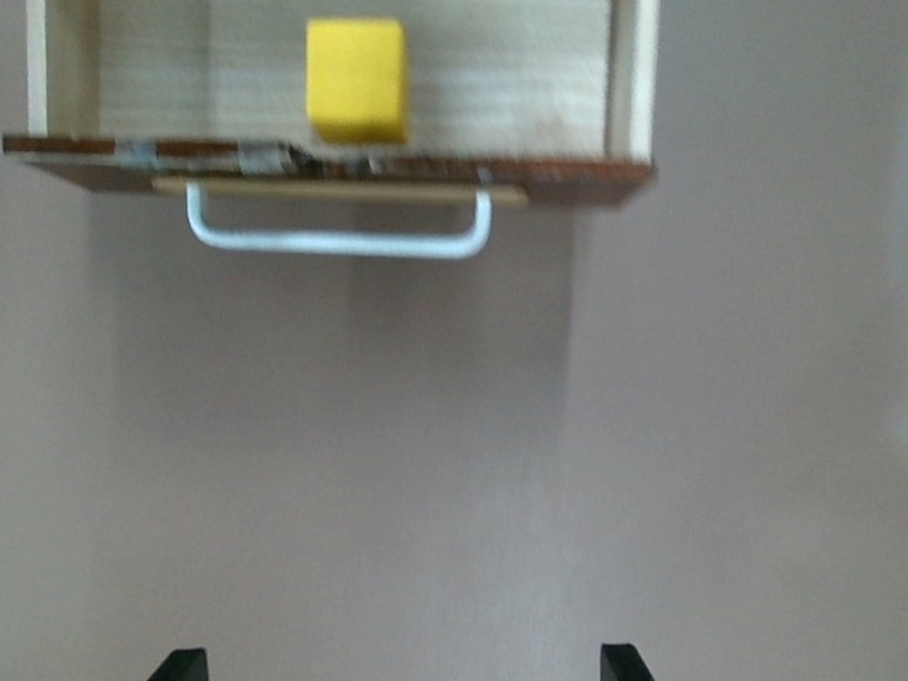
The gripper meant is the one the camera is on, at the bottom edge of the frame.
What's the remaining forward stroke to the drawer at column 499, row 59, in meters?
0.247 m ahead.
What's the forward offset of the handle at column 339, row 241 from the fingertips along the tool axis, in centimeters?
Estimated 20.9 cm.
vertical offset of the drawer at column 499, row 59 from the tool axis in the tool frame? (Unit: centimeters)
The up/down offset of the drawer at column 499, row 59 from the tool axis, in the tool frame, is 23.9 cm up.
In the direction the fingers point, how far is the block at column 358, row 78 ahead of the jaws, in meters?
Around 0.198 m to go.
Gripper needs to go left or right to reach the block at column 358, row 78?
Confirmed: left.
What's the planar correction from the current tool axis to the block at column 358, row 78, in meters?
The in-plane displacement from the gripper axis to the block at column 358, row 78 amounts to 0.034 m to the left and 0.209 m up.
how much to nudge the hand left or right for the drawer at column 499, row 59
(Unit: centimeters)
Just about 4.2 cm to the right.
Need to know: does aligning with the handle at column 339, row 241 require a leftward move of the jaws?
yes
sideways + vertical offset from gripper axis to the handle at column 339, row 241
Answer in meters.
Move the gripper 0.046 m to the left and 0.130 m up.
